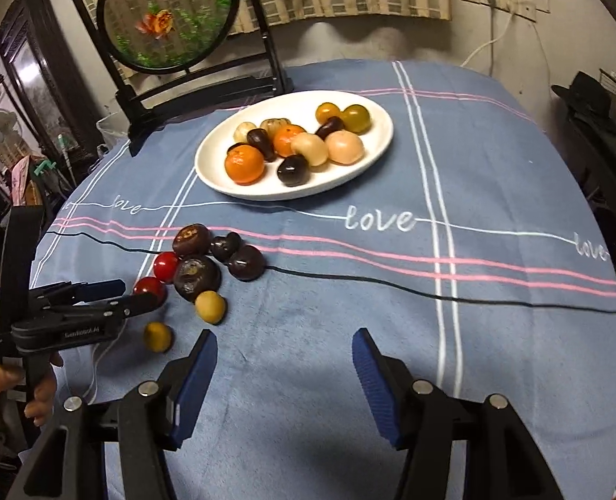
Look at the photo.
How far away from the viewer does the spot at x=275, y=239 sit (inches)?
10.3 inches
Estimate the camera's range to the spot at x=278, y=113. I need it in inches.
15.7 inches
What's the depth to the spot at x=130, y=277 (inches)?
10.8 inches
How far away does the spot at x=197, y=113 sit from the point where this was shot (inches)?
20.5 inches
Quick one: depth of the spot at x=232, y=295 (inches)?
9.2 inches
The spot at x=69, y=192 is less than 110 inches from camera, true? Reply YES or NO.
YES
